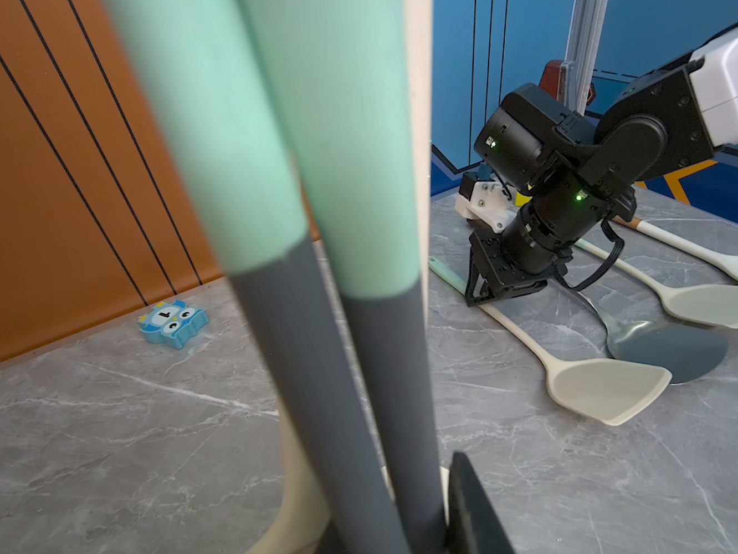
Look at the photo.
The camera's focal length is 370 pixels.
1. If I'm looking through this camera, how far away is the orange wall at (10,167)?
438mm
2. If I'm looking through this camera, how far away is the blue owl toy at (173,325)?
480mm
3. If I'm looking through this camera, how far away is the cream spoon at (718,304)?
377mm
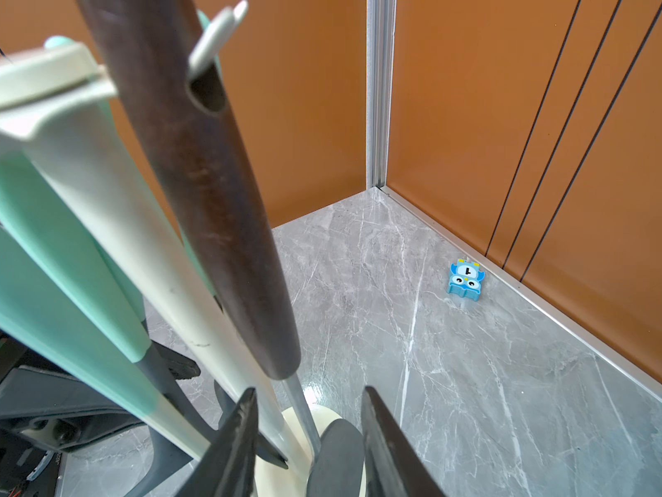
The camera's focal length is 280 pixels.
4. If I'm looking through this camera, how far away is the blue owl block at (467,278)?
502mm
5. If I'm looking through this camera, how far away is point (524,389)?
390mm
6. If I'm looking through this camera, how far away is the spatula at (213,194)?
58mm
